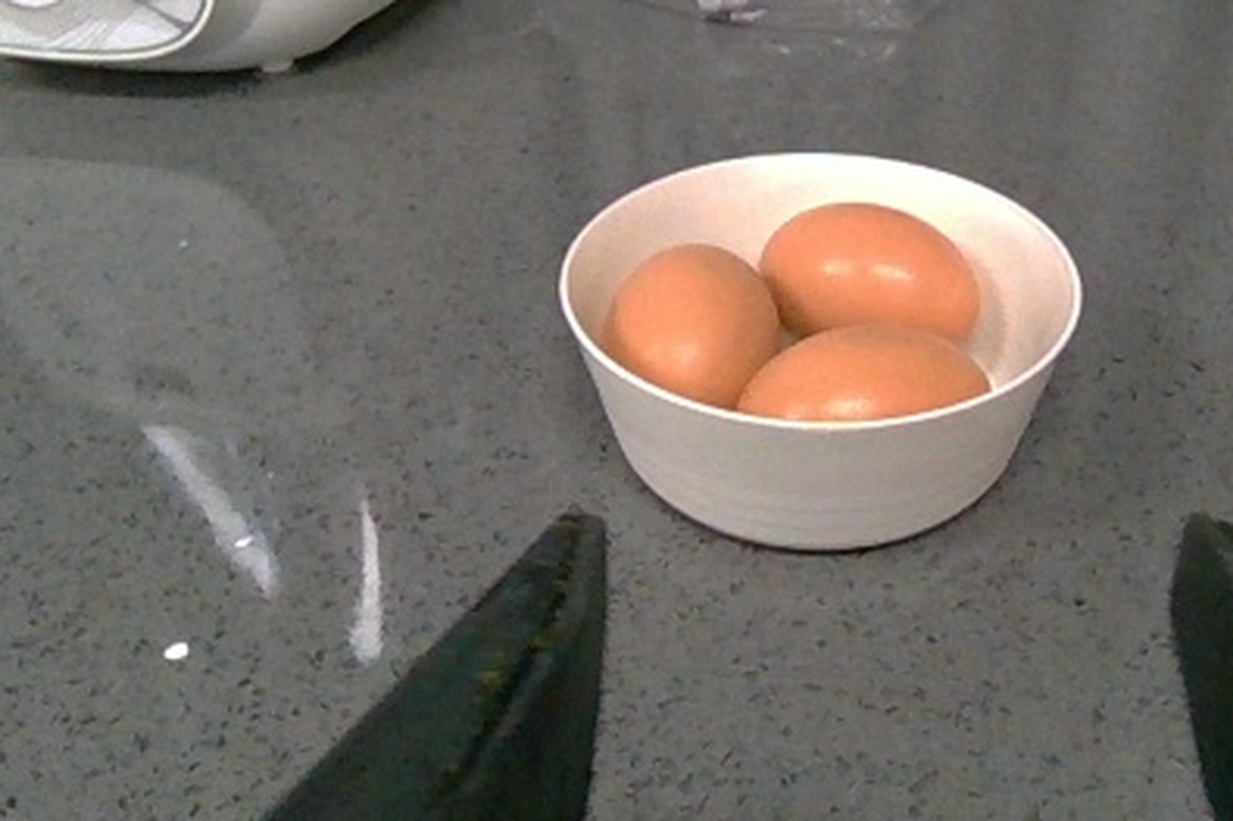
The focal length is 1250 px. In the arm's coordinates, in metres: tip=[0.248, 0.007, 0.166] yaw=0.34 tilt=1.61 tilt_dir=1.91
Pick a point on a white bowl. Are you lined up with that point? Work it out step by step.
White bowl: at (800, 485)
Spot straight below the gripper: below the image
Offset right in the image ≈ -0.004 m
Offset up in the image ≈ 0.122 m
Image right, in the arm's axes = (cos(yaw), sin(yaw)) = (cos(0.34), sin(0.34)) = (0.943, 0.333)
Image up, in the arm's axes = (-sin(yaw), cos(yaw)) = (-0.333, 0.943)
Move = offset right × image right + offset up × image up = -0.004 × (0.943, 0.333) + 0.122 × (-0.333, 0.943) = (-0.044, 0.114) m
Goal = tip + move = (0.248, 0.007) + (-0.044, 0.114) = (0.204, 0.121) m
Length of the move = √((-0.044)² + 0.114²) = 0.122 m
Lined up (within 0.02 m)? 0.122 ≥ 0.02, so no
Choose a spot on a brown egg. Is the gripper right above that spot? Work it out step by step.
Brown egg: at (875, 369)
Spot straight below the gripper: below the image
Offset right in the image ≈ 0.011 m
Offset up in the image ≈ 0.140 m
Image right, in the arm's axes = (cos(yaw), sin(yaw)) = (cos(0.34), sin(0.34)) = (0.943, 0.333)
Image up, in the arm's axes = (-sin(yaw), cos(yaw)) = (-0.333, 0.943)
Move = offset right × image right + offset up × image up = 0.011 × (0.943, 0.333) + 0.140 × (-0.333, 0.943) = (-0.036, 0.136) m
Goal = tip + move = (0.248, 0.007) + (-0.036, 0.136) = (0.212, 0.143) m
Length of the move = √((-0.036)² + 0.136²) = 0.141 m
Lined up (within 0.02 m)? 0.141 ≥ 0.02, so no
